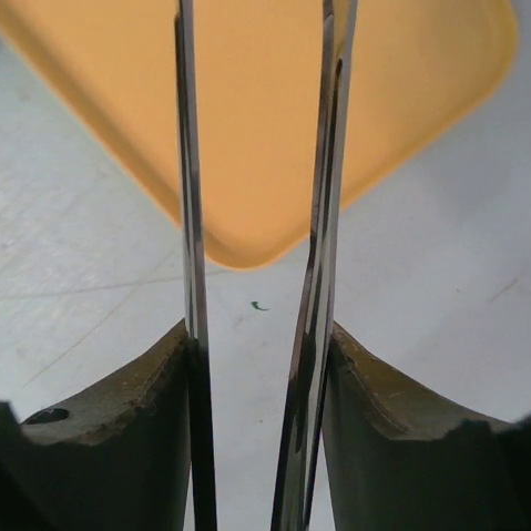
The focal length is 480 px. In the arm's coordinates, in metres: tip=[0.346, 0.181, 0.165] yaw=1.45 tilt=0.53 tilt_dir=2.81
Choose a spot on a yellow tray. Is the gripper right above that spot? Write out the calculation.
Yellow tray: pixel (435, 44)
Where the gripper would land: (228, 206)
Offset right in the picture ≈ 0.122 m
Offset up in the picture ≈ 0.089 m
Picture right, in the arm's axes = (cos(yaw), sin(yaw)) = (cos(1.45), sin(1.45)) = (0.121, 0.993)
Picture up, in the arm's axes = (-sin(yaw), cos(yaw)) = (-0.993, 0.121)
Move = offset right × picture right + offset up × picture up = 0.122 × (0.121, 0.993) + 0.089 × (-0.993, 0.121) = (-0.074, 0.132) m
Goal = tip + move = (0.346, 0.181) + (-0.074, 0.132) = (0.272, 0.313) m
Distance to move = √((-0.074)² + 0.132²) = 0.151 m
Lined up (within 0.02 m)? 0.151 ≥ 0.02, so no
